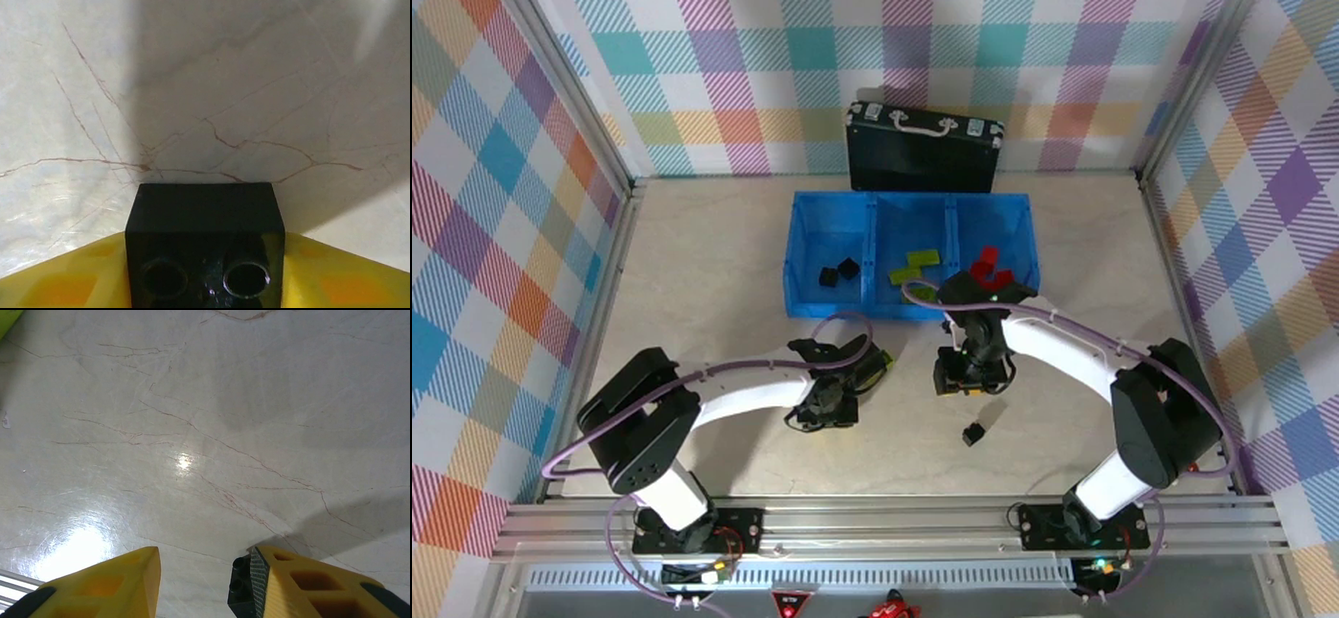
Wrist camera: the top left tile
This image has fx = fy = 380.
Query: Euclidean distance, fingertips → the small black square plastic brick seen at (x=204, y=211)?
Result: 1.7 cm.
